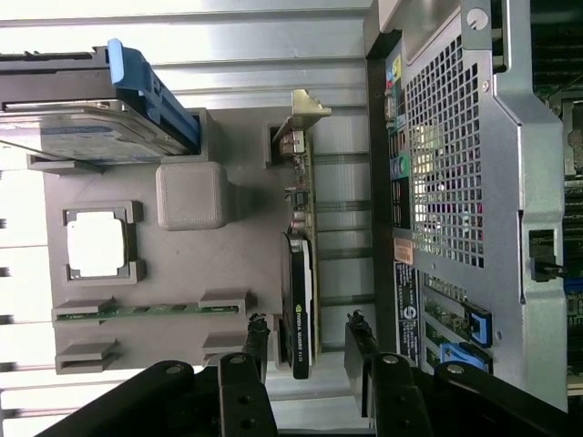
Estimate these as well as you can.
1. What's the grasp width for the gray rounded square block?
31 millimeters
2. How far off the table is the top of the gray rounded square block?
144 millimeters
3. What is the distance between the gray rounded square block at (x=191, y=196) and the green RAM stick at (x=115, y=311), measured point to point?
174 millimeters
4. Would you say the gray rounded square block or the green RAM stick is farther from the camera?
The green RAM stick
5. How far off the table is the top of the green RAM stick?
19 millimeters
